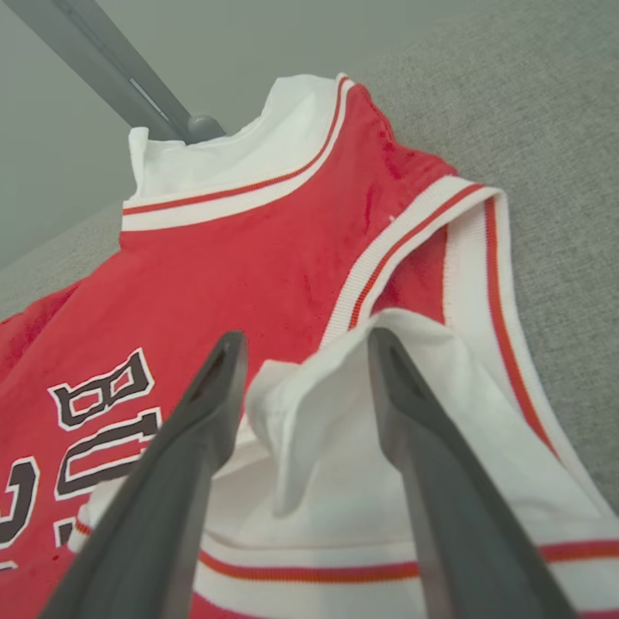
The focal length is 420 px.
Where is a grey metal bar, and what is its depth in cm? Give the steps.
Location: (102, 61)
Edges: (92, 89), (133, 47)
Size in pixels = √((133 - 92)² + (89 - 47)²) = 59 px
Actual size ≈ 7.2 cm
Distance from the camera = focal length × actual size / size in pixels = 420 × 7.2 / 59 = 51.3 cm
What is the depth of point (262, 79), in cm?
53.6
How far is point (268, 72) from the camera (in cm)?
52.9
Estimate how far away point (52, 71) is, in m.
0.489
